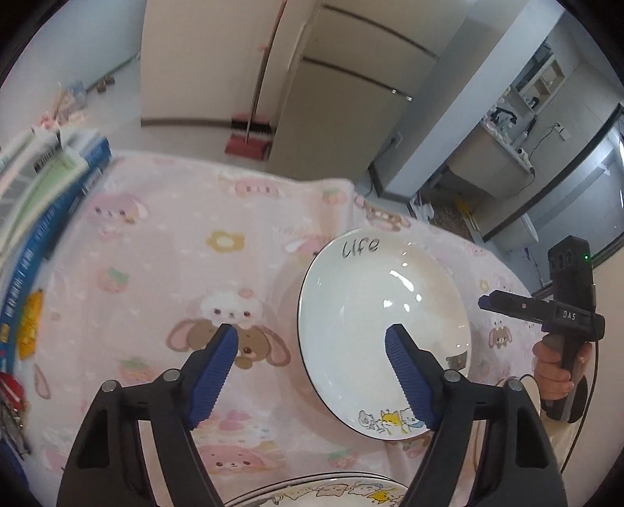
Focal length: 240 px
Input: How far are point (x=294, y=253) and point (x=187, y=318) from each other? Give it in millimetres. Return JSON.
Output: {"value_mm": 114}
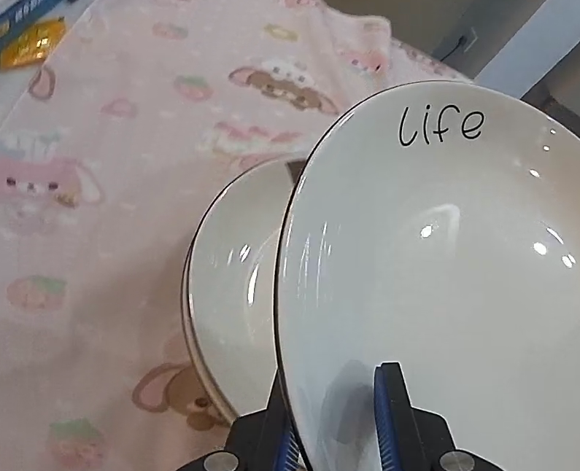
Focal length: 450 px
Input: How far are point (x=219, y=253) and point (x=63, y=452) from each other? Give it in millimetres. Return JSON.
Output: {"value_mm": 129}
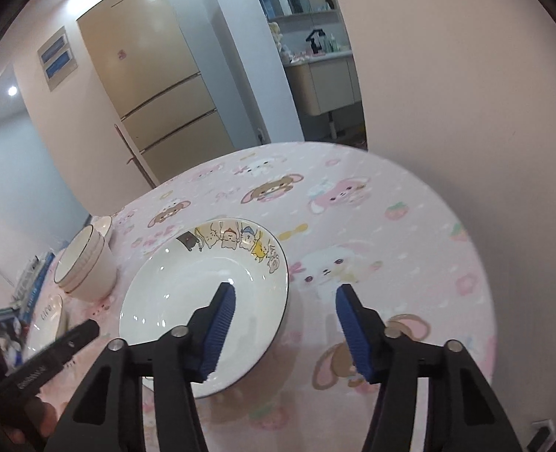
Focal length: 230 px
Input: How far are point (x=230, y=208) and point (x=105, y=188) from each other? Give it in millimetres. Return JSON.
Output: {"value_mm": 1844}
